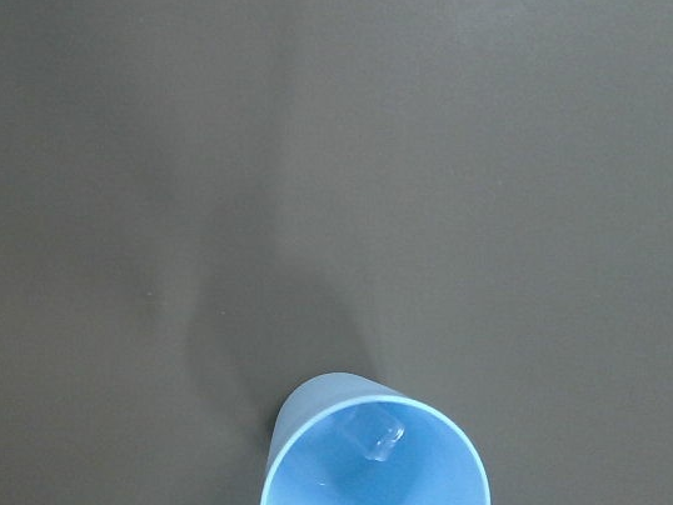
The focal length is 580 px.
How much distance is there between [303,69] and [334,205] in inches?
2.51

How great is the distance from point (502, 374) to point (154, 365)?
6.40 inches

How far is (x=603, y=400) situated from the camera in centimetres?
28.7

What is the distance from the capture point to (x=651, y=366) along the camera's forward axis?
290 millimetres

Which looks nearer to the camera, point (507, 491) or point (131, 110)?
point (131, 110)

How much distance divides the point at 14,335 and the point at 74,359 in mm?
28

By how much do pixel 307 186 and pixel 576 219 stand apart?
0.429ft

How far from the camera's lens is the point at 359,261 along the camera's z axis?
271 millimetres

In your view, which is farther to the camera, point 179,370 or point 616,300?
point 616,300

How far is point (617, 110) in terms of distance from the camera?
0.29m

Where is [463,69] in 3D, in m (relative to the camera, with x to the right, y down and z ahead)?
(0.059, -0.086, 0.276)

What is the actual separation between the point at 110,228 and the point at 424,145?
5.82 inches

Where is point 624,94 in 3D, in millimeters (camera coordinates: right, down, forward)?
(140, -77, 287)

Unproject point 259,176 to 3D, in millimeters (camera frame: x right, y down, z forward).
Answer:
(-35, -34, 264)

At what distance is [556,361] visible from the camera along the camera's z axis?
0.931 ft

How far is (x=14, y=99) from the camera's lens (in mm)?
249

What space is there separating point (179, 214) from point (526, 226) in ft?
0.53

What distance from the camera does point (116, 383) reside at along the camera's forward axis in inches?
10.09

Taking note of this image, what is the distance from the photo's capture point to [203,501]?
262 mm

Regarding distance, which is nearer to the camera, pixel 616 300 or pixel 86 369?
pixel 86 369

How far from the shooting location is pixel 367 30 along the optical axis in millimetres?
270
